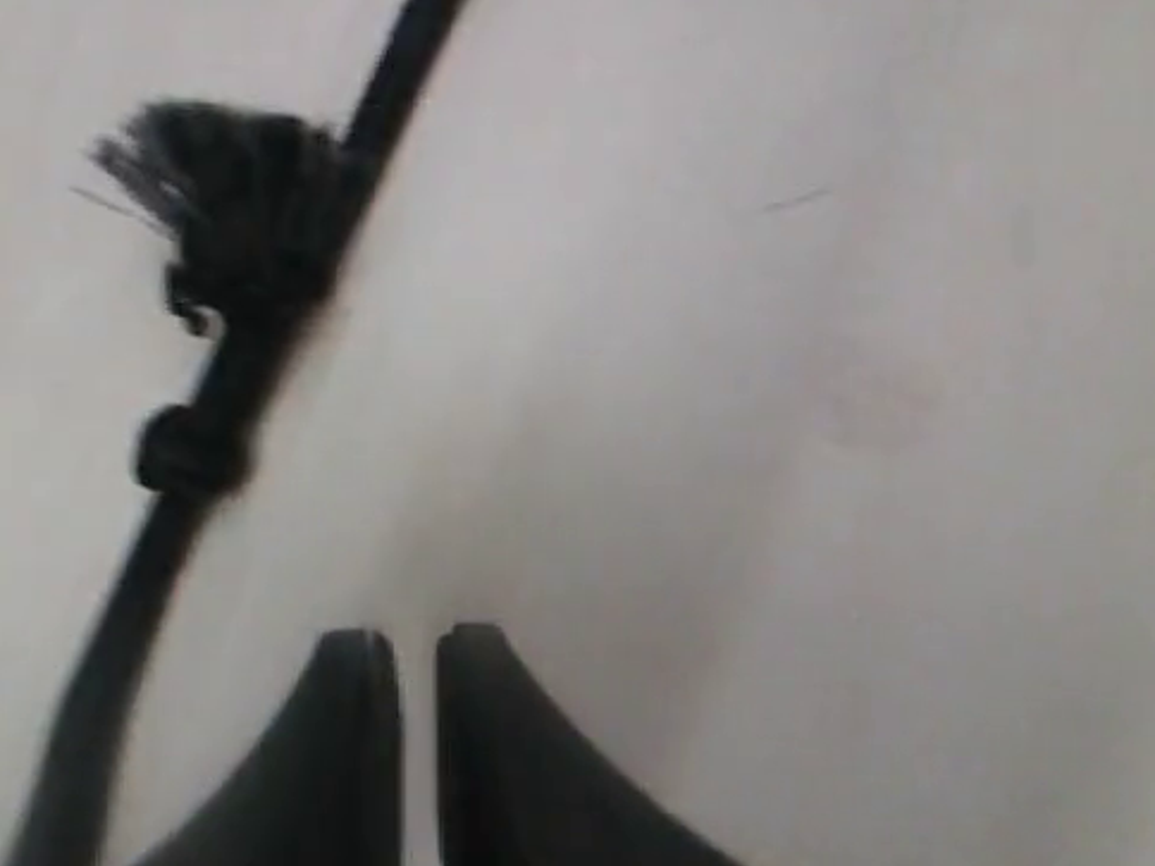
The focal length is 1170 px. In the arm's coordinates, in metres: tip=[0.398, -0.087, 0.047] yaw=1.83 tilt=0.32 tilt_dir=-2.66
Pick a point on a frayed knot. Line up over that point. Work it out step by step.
Frayed knot: at (235, 189)
Spot straight below the gripper: (454, 605)
Error right in the picture ≈ -0.038 m
Error up in the picture ≈ 0.074 m
Picture right, in the arm's axes = (cos(yaw), sin(yaw)) = (cos(1.83), sin(1.83)) = (-0.256, 0.967)
Picture up, in the arm's axes = (-sin(yaw), cos(yaw)) = (-0.967, -0.256)
Move = error right * picture right + error up * picture up = -0.038 * (-0.256, 0.967) + 0.074 * (-0.967, -0.256) = (-0.062, -0.056) m
Goal = tip + move = (0.398, -0.087) + (-0.062, -0.056) = (0.336, -0.143) m
Length of the move = sqrt((-0.062)^2 + (-0.056)^2) = 0.084 m
Lined up already (within 0.02 m)? 0.084 >= 0.02, so no
